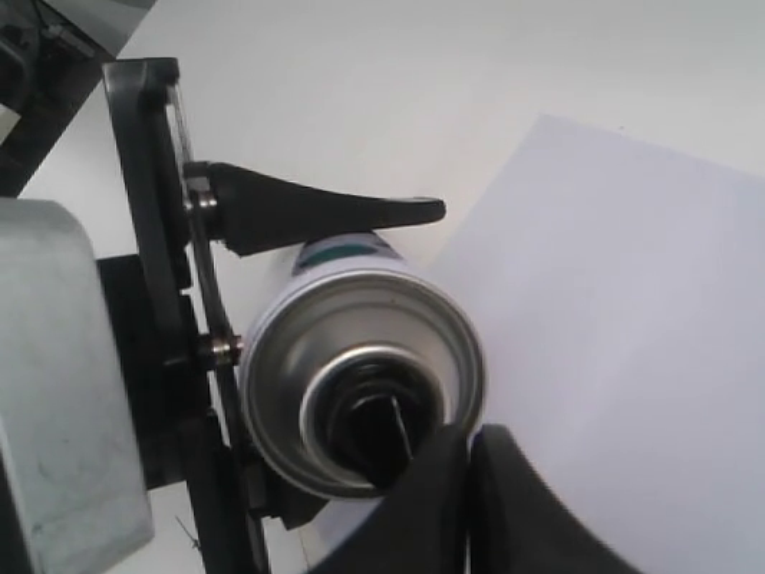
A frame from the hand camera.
the paper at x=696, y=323 along-axis offset from the gripper tips: 4in.
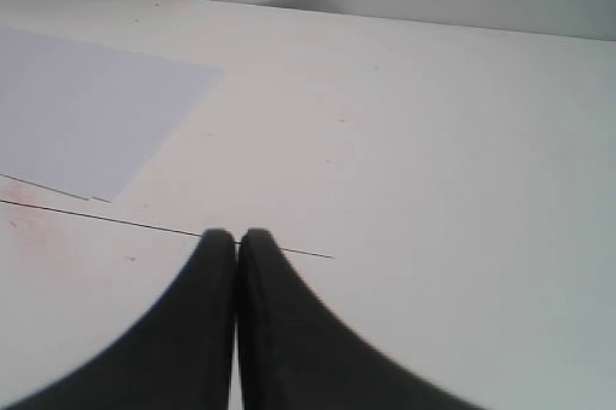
the paper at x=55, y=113 along-axis offset from the gripper tips: 15in.
